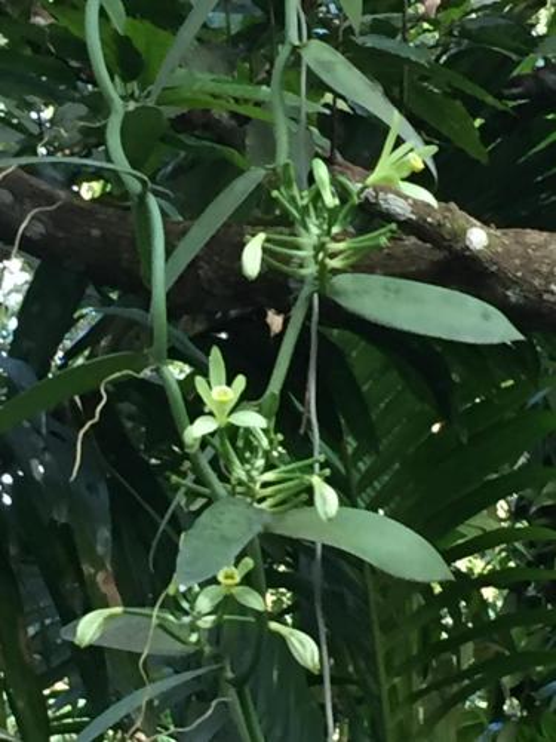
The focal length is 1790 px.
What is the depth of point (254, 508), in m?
1.300
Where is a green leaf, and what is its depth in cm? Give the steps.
Location: (421, 309)
Edges: (329, 287), (522, 336)
Apparent size = sqrt((522 - 329)^2 + (336 - 287)^2) = 199 px
Actual size: about 15.4 cm
Distance = focal length * actual size / apparent size = 1790 * 15.4 / 199 = 138.5 cm
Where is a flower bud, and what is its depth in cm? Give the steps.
Location: (300, 646)
Edges: (273, 621), (319, 671)
Apparent size = sqrt((319 - 273)^2 + (671 - 621)^2) = 68 px
Actual size: about 4.9 cm
Distance = focal length * actual size / apparent size = 1790 * 4.9 / 68 = 129.0 cm
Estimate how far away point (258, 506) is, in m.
1.306
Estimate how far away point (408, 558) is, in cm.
126.3
